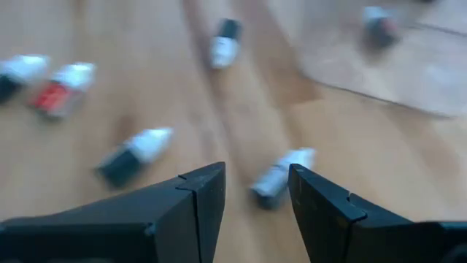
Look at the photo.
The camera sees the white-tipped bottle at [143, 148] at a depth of 6 inches.
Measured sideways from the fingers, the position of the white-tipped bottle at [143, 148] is 3 inches left.
